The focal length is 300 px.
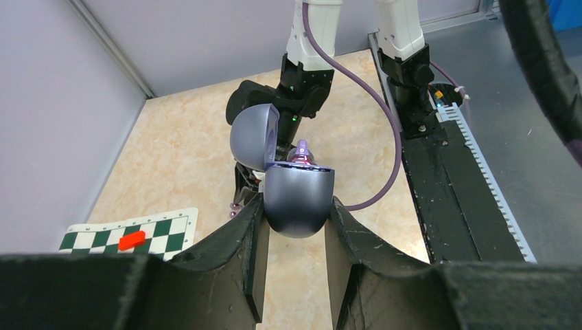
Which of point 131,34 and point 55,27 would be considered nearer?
point 55,27

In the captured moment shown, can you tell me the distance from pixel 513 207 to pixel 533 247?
0.206 feet

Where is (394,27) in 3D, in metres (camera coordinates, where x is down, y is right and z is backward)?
(-0.218, 0.157, -0.468)

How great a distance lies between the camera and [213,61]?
91.2 centimetres

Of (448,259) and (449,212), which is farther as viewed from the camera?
(449,212)

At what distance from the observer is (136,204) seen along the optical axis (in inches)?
26.29

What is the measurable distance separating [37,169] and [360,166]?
2.220ft

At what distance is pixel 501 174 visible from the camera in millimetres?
487

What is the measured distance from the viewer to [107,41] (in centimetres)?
84.1

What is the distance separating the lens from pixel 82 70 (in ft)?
2.513

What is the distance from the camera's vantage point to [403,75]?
1.728 ft

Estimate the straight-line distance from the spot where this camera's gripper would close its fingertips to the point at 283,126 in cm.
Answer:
33.8

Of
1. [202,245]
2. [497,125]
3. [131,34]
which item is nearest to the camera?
[202,245]

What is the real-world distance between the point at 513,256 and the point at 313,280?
28.5 cm

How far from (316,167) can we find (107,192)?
0.773m

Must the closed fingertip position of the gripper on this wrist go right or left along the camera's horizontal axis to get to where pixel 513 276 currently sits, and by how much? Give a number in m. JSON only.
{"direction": "right", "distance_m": 0.025}

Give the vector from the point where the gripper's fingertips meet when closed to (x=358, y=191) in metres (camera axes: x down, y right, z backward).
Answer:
(0.029, 0.115, -0.393)

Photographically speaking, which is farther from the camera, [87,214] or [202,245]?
[87,214]

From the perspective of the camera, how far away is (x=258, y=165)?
112mm

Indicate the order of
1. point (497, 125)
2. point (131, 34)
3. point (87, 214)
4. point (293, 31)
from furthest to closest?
point (131, 34), point (87, 214), point (497, 125), point (293, 31)

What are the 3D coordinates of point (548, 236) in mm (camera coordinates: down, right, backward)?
(101, 356, -413)

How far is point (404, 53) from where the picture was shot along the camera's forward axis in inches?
19.54

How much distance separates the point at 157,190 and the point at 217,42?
0.464 m

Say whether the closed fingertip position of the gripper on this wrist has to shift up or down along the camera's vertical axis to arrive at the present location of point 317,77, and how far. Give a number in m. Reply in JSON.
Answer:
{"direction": "up", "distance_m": 0.150}

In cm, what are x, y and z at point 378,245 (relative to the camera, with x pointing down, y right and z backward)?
(2.3, 2.4, -8.6)

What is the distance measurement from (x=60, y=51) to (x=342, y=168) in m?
0.734

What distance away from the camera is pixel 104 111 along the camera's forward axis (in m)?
0.818
